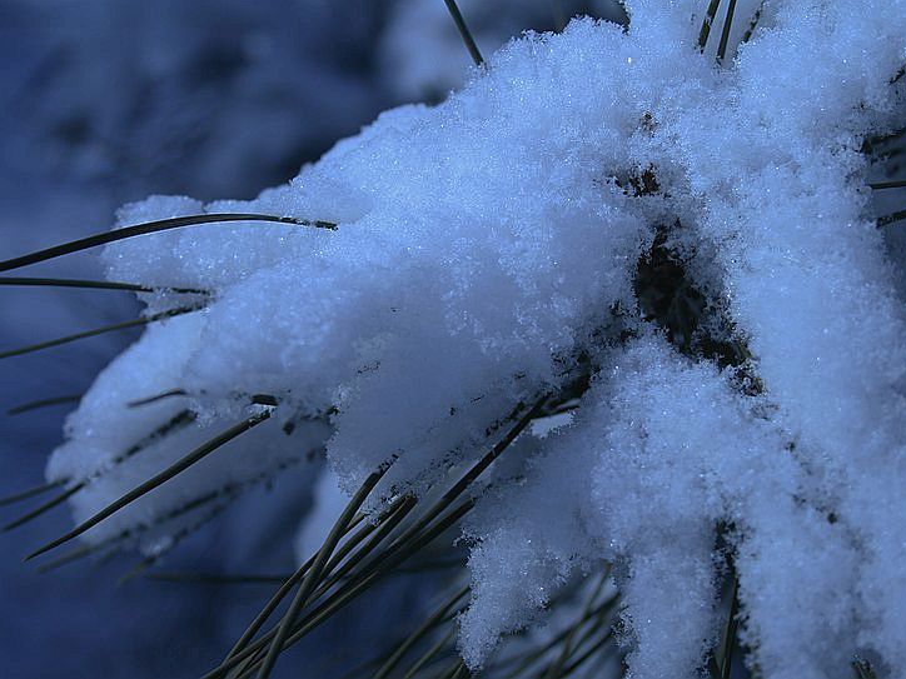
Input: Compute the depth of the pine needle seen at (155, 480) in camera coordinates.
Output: About 16.0 cm
